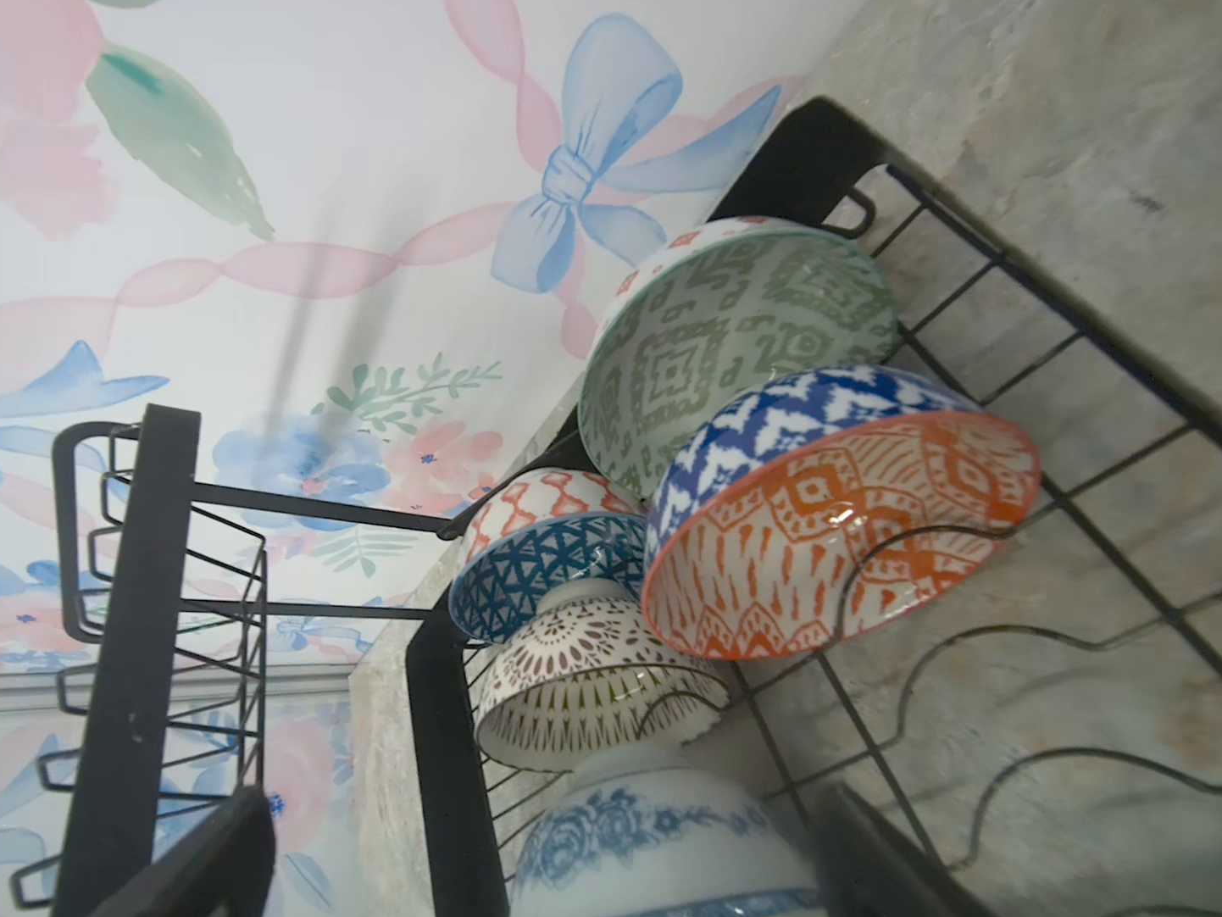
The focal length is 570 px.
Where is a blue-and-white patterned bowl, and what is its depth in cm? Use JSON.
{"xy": [656, 858], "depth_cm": 17.7}
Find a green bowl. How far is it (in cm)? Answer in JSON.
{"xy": [774, 307], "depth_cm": 24.4}
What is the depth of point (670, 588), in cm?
19.9
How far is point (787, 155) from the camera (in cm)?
21.1
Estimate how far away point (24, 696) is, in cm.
61.2
